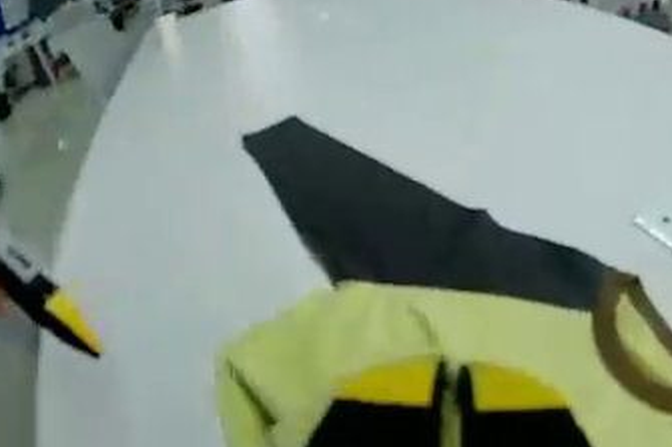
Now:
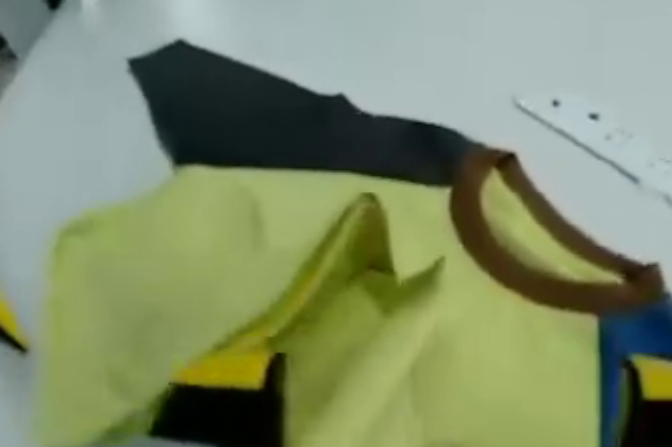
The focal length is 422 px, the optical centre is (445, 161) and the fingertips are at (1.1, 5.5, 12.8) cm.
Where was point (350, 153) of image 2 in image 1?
[501, 273]
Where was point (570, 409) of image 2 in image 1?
out of view
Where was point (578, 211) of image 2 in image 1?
out of view
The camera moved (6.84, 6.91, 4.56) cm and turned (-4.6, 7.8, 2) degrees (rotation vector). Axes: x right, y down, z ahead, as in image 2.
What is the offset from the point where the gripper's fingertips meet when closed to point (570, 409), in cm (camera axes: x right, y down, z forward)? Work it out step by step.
Match in image 1: out of view, so can't triangulate
Depth: about 15.4 cm
Right of the camera: about 5.4 cm
Down from the camera: about 10.8 cm
Offset = (right, down, depth) - fingertips = (5.4, 10.8, 15.4) - (1.1, 5.5, 12.8) = (4.3, 5.3, 2.6) cm
Would closing now pinch that exact spot? no
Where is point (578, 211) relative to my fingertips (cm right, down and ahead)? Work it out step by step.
Match in image 1: out of view, so can't triangulate
Depth: about 25.5 cm
Right of the camera: about 8.4 cm
Down from the camera: about 3.2 cm
Offset = (right, down, depth) - fingertips = (8.4, 3.2, 25.5) - (1.1, 5.5, 12.8) = (7.3, -2.3, 12.7) cm
Would closing now pinch that exact spot? no
